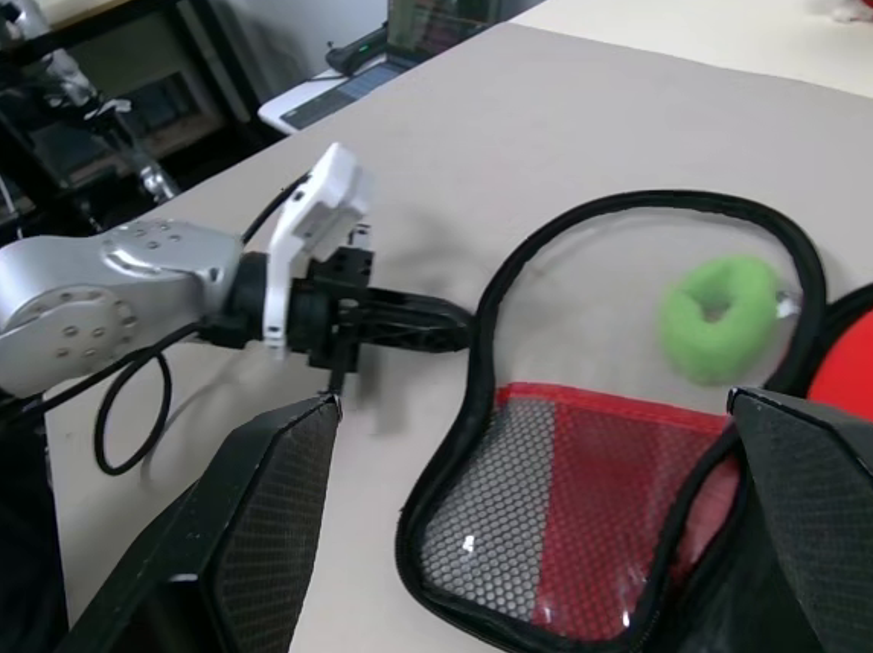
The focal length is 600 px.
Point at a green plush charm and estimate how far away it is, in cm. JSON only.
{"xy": [719, 311], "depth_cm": 32.0}
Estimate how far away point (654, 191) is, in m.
0.408
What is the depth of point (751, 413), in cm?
10.0
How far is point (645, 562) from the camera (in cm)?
24.5
